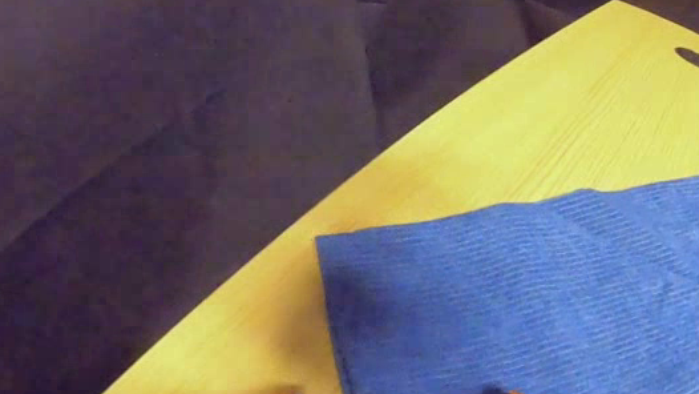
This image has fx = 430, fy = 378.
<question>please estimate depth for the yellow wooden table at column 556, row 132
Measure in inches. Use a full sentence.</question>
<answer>The distance from the camera to the yellow wooden table at column 556, row 132 is 9.2 inches.</answer>
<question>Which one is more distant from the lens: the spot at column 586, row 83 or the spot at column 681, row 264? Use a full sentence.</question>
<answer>Depth comparison of the spot at column 586, row 83 and the spot at column 681, row 264: the farther is the spot at column 586, row 83.</answer>
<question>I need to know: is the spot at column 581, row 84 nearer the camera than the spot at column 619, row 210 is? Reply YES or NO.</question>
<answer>NO</answer>
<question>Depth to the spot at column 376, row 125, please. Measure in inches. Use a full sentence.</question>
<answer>The range from the camera to the spot at column 376, row 125 is 20.1 inches.</answer>
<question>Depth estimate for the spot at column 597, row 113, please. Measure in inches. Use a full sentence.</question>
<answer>The camera depth at the spot at column 597, row 113 is 9.7 inches.</answer>
